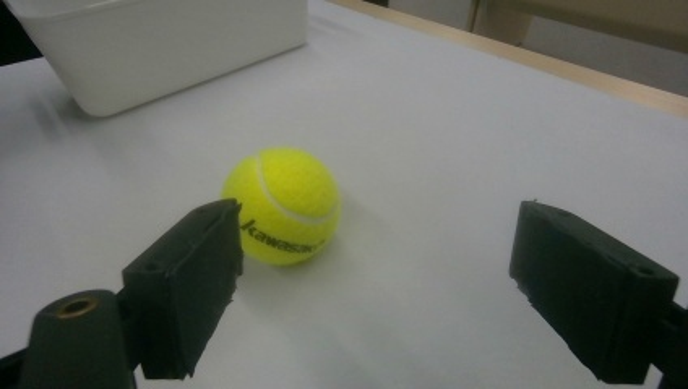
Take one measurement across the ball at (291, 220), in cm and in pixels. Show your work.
Real span ~ 6.4 cm
Endpoints: (262, 149), (308, 260)
Span in pixels = sqrt((308 - 262)**2 + (260 - 149)**2) = 120 px
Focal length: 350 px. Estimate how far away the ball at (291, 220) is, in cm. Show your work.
Depth = focal length * real span / span in pixels = 350 * 6.4 / 120 = 18.7 cm
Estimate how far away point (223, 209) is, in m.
0.088
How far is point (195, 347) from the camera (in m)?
0.070
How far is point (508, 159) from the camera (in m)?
0.283
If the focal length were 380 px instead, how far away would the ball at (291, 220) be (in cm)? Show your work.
Depth = focal length * real span / span in pixels = 380 * 6.4 / 120 = 20.3 cm
